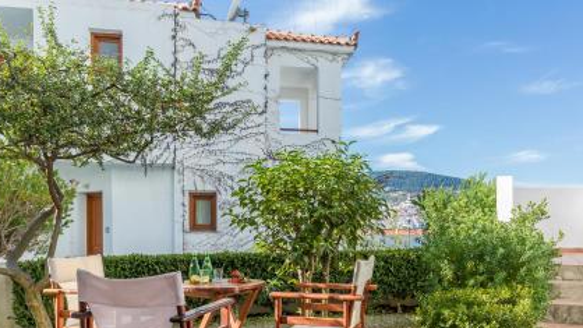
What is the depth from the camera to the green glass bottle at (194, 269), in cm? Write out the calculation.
Opposite edges: (194, 255), (194, 283)
Actual size across the view ≈ 24.9 cm
Size in pixels = 283 − 255 = 28 px
Focal length ≈ 560 px
Depth = focal length × actual size ÷ size in pixels = 560 × 24.9 ÷ 28 = 498.0 cm
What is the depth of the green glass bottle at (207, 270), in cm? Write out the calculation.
Opposite edges: (207, 254), (206, 282)
Actual size across the view ≈ 25.7 cm
Size in pixels = √((207 − 206)² + (282 − 254)²) = 28 px
Depth = focal length × actual size ÷ size in pixels = 560 × 25.7 ÷ 28 = 514.0 cm
